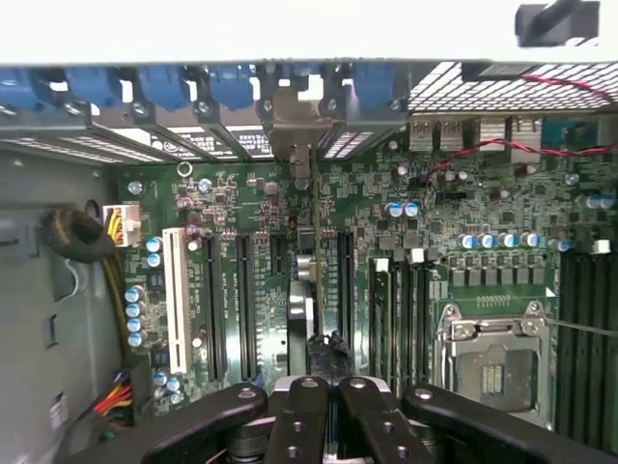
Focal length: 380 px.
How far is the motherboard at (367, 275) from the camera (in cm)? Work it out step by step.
Actual size ≈ 27.5 cm
Edges: (125, 267), (560, 282)
Apparent size = √((560 − 125)² + (282 − 267)²) = 435 px
Depth = focal length × actual size / apparent size = 380 × 27.5 / 435 = 24.0 cm
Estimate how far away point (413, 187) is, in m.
0.232
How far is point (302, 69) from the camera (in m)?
0.112
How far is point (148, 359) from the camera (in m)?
0.233
